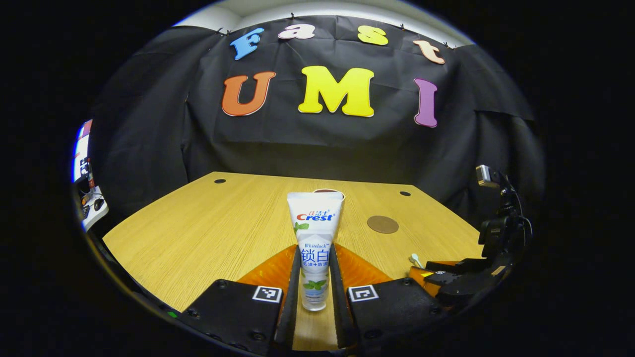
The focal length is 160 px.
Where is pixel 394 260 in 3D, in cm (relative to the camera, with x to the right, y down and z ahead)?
(14.9, 16.5, 23.9)

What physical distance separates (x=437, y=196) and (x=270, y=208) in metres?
0.798

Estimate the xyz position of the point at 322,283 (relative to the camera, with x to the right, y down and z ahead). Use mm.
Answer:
(7, 110, 124)

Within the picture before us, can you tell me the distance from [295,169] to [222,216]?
40.3 centimetres

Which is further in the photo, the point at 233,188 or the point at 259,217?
the point at 233,188

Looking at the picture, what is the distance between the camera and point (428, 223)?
35.4cm

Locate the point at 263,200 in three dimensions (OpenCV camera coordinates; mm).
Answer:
(-150, 58, 440)

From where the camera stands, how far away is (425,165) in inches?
25.78

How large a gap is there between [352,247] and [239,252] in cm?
21.4

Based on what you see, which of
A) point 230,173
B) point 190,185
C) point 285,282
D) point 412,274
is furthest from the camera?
point 230,173

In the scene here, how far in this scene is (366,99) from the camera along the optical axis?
57.2cm

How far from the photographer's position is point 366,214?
401 millimetres

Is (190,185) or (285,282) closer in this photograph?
(285,282)

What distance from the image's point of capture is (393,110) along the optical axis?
57.5 centimetres

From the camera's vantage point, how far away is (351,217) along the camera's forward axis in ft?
1.268

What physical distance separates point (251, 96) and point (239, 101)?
0.062 meters

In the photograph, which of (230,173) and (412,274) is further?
(230,173)

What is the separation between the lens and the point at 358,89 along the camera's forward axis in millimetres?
558

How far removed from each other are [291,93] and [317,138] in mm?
264

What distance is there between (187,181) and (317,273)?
883 millimetres

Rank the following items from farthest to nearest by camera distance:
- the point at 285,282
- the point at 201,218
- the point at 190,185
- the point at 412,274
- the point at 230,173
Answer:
the point at 230,173 → the point at 190,185 → the point at 201,218 → the point at 412,274 → the point at 285,282

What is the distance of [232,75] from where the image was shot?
540 millimetres

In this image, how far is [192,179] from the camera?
0.681 m
